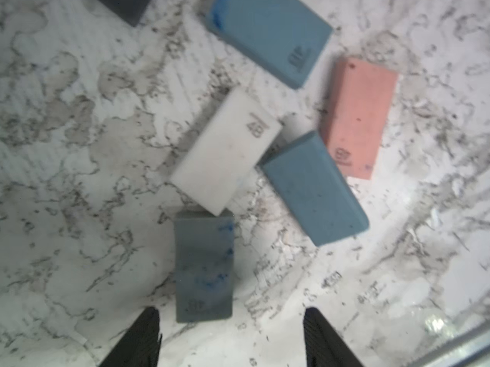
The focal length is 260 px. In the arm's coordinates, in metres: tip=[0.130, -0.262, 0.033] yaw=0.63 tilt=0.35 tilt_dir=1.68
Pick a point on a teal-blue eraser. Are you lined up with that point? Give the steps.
Teal-blue eraser: at (204, 232)
Spot straight below the gripper: (220, 294)
Gap right in the image ≈ -0.006 m
Gap up in the image ≈ 0.027 m
Image right, in the arm's axes = (cos(yaw), sin(yaw)) = (cos(0.63), sin(0.63)) = (0.808, 0.589)
Image up, in the arm's axes = (-sin(yaw), cos(yaw)) = (-0.589, 0.808)
Move = gap right × image right + gap up × image up = -0.006 × (0.808, 0.589) + 0.027 × (-0.589, 0.808) = (-0.021, 0.018) m
Target = tip + move = (0.130, -0.262) + (-0.021, 0.018) = (0.109, -0.244) m
Length of the move = √((-0.021)² + 0.018²) = 0.028 m
Lined up (within 0.02 m)? 0.028 ≥ 0.02, so no
